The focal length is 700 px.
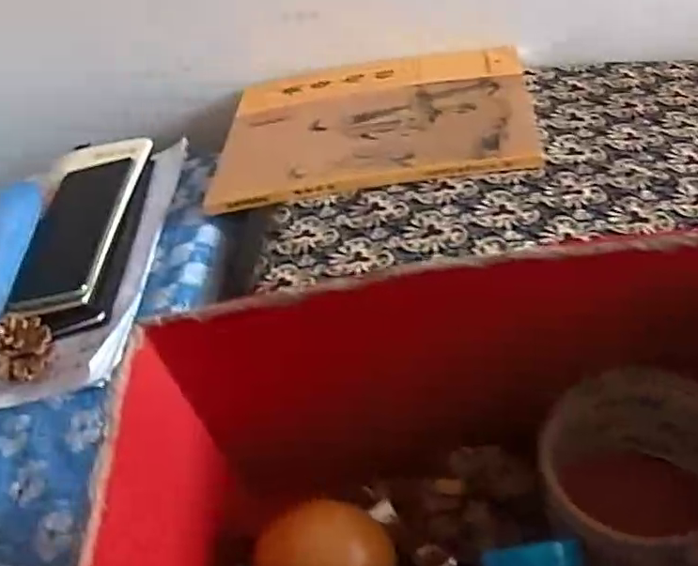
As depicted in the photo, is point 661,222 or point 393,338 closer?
point 393,338

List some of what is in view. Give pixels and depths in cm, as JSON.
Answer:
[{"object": "pine cone", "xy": [22, 347], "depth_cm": 45.7}, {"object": "large tape roll", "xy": [646, 481], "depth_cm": 28.1}, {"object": "red cardboard box", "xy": [496, 313], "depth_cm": 24.6}, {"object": "yellow book", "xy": [383, 125], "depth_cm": 54.0}]

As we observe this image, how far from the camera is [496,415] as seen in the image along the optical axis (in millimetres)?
282

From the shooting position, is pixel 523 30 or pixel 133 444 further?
pixel 523 30

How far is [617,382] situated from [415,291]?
0.312 ft

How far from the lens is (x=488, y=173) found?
0.484m

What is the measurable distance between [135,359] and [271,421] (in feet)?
0.232

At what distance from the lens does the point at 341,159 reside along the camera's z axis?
0.521m

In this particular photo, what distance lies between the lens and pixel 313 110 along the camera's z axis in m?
0.582

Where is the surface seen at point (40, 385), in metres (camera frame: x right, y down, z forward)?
(-0.219, 0.064, 0.457)

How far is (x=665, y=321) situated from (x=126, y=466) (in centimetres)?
20.1

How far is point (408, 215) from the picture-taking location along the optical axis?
46.8 cm

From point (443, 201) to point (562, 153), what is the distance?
0.322ft

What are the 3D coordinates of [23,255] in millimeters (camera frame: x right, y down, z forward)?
(-266, -31, 529)

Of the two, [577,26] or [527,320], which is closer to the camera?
[527,320]

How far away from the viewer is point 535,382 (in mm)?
269

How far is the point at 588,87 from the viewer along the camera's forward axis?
0.550 m

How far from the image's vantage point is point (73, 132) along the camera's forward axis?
0.681 metres
